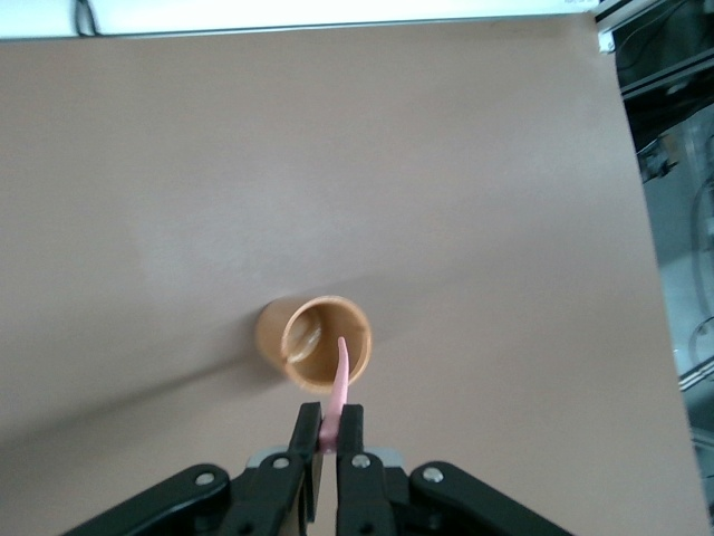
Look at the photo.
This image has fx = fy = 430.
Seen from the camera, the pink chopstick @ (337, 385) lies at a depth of 19cm.
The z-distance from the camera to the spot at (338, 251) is 50cm.
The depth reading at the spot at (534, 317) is 62cm.
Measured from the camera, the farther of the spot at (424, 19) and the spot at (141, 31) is the spot at (424, 19).
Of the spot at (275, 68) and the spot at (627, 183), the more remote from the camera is the spot at (627, 183).
